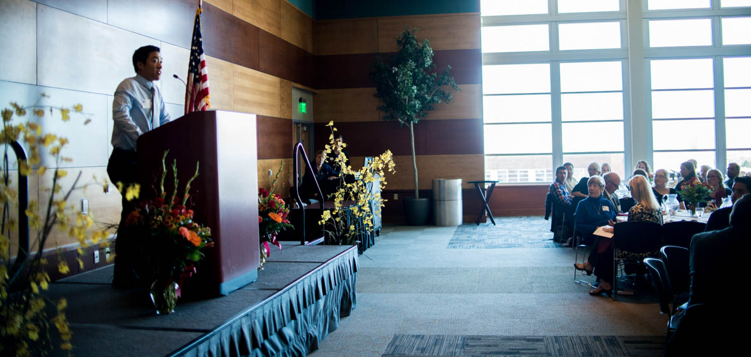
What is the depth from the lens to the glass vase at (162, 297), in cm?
268.4
